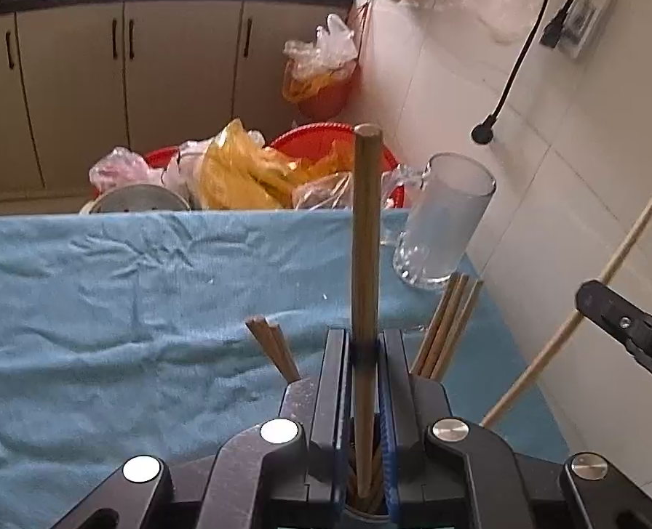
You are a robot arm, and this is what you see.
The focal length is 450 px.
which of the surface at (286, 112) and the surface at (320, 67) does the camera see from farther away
surface at (286, 112)
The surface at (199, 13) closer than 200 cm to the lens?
Yes.
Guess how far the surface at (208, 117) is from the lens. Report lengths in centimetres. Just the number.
140.7
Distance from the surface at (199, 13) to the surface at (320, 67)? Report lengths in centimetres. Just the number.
42.0
